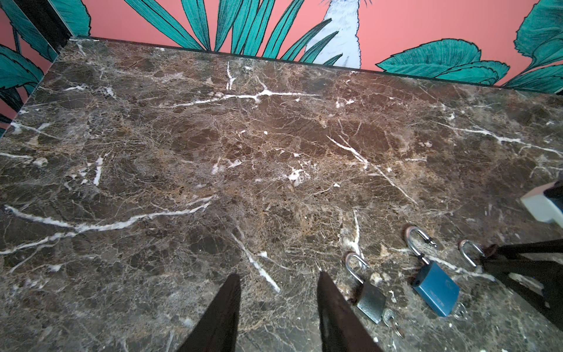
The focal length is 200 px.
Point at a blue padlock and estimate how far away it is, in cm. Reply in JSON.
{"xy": [435, 286], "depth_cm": 23.9}
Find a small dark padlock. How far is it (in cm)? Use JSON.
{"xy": [370, 302], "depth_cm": 22.6}
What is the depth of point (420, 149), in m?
0.355
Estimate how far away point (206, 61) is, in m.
0.378
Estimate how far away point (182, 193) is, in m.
0.263
